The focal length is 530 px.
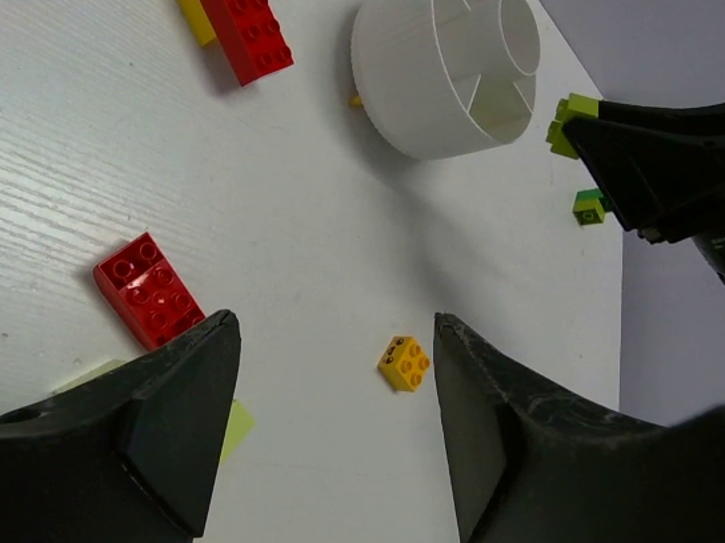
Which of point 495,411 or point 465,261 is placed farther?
point 465,261

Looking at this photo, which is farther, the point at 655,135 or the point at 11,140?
the point at 655,135

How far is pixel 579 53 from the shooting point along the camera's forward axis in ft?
2.540

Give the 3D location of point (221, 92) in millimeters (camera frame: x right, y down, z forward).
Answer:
(-88, -112, 324)

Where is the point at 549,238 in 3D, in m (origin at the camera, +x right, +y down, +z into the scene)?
(0.235, -0.041, 0.658)

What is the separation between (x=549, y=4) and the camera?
27.43 inches

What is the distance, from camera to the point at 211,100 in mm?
319

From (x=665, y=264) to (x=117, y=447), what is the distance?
0.963 metres

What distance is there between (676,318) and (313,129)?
725 millimetres

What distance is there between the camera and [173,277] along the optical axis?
0.893 ft

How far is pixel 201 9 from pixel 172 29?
2.1 centimetres

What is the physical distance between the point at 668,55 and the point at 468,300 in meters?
0.533

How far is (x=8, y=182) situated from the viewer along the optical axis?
0.781 feet

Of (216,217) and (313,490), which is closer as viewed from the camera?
(216,217)

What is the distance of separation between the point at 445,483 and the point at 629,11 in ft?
2.104

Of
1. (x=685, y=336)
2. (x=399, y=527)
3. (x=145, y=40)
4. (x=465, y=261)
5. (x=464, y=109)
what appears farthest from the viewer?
(x=685, y=336)

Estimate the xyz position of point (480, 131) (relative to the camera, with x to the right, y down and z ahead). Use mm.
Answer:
(83, -98, 366)

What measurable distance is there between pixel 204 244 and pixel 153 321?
0.210 feet

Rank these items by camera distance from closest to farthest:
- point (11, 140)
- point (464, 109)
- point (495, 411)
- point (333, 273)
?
1. point (495, 411)
2. point (11, 140)
3. point (464, 109)
4. point (333, 273)

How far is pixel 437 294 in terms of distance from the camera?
477mm

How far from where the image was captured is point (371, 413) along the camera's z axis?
1.322 feet

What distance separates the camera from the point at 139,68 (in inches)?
11.28

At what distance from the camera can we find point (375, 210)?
42.2 centimetres
